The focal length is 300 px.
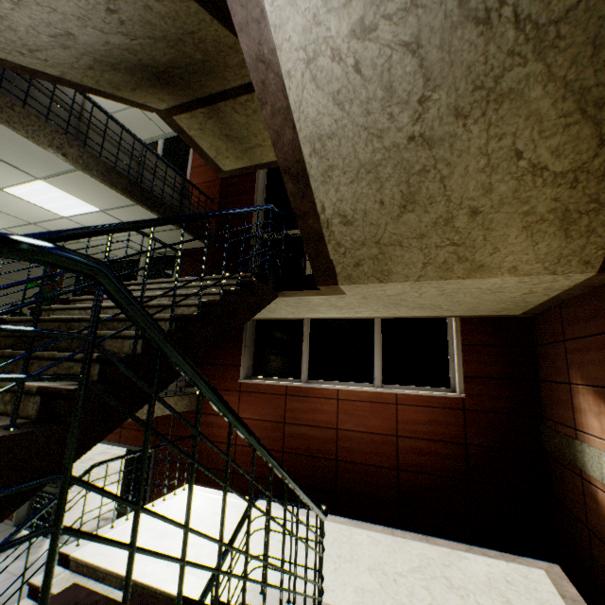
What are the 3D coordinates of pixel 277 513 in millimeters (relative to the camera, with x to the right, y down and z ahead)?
(-414, 3495, 5004)

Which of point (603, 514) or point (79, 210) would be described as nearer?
point (603, 514)

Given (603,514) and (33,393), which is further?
(603,514)

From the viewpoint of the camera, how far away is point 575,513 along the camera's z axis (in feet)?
11.5

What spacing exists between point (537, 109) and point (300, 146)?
156 cm

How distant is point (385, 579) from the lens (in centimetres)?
356

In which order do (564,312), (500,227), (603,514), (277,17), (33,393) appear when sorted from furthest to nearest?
(564,312) > (603,514) > (500,227) > (277,17) > (33,393)

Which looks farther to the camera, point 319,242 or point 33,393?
point 319,242

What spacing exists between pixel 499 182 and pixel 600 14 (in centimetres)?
91

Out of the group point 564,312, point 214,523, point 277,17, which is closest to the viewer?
point 277,17

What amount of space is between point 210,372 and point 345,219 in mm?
4887

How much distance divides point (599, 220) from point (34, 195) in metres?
7.43

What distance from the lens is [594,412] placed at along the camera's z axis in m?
3.06

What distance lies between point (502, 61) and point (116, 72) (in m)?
4.42

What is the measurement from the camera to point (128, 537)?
4172 millimetres

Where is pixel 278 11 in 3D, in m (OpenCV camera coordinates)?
(-0.15, -1.75, 1.82)

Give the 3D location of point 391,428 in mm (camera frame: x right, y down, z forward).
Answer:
(1475, 2084, 4996)

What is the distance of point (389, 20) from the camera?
1743 millimetres

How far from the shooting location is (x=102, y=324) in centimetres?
277

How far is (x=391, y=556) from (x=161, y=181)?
7.22m

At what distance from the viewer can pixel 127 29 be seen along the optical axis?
3.10m

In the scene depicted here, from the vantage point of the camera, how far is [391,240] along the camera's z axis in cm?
278

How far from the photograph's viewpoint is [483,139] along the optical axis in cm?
206
